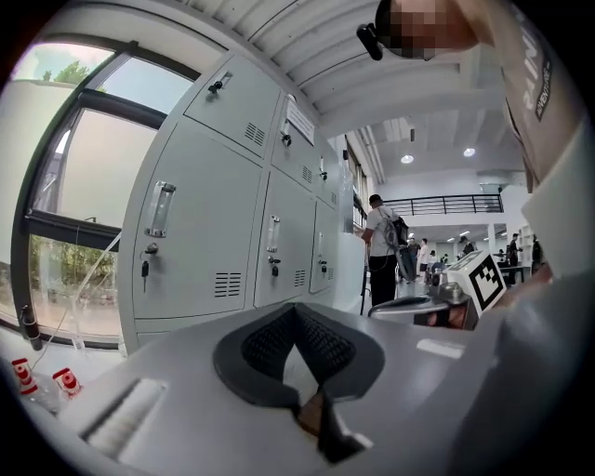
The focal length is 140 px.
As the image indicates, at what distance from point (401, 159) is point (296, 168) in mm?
7365

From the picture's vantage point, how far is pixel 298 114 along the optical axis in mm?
573

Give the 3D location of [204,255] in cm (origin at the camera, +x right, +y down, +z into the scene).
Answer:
(-20.1, 4.1, 27.5)

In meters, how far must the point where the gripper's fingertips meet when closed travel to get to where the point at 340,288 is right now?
0.84

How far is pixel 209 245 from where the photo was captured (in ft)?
0.94

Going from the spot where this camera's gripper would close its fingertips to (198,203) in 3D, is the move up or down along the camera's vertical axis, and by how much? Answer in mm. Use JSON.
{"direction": "up", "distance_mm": 127}

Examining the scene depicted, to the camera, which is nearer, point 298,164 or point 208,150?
point 208,150

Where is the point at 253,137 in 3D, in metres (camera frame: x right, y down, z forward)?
(-0.133, -0.312, 0.375)

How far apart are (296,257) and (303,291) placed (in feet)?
0.51

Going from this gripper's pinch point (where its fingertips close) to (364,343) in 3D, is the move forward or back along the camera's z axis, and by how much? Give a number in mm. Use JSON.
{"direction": "back", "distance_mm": 61}

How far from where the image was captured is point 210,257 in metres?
0.29

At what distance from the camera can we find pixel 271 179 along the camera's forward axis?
0.43m

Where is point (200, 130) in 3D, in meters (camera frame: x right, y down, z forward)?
(-0.231, -0.257, 0.251)

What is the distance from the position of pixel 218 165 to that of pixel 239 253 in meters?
0.23

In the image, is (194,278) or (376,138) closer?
(194,278)

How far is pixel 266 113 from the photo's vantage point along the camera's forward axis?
0.41 meters

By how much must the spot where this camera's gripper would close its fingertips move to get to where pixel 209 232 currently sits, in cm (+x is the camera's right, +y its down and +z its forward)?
(-20.2, -6.2, 17.6)

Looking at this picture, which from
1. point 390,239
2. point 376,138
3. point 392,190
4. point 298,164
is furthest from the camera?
point 392,190

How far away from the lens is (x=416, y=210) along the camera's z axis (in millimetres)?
5359

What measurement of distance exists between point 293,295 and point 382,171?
7.59m

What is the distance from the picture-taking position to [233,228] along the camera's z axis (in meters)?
0.33

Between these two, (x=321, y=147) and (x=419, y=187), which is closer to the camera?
(x=321, y=147)

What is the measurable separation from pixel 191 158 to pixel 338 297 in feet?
3.16

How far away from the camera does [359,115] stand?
1306 mm

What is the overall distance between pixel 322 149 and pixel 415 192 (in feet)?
24.10

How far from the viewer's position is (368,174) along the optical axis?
19.494 feet

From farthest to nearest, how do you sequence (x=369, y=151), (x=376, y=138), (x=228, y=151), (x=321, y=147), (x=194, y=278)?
(x=369, y=151) → (x=376, y=138) → (x=321, y=147) → (x=228, y=151) → (x=194, y=278)
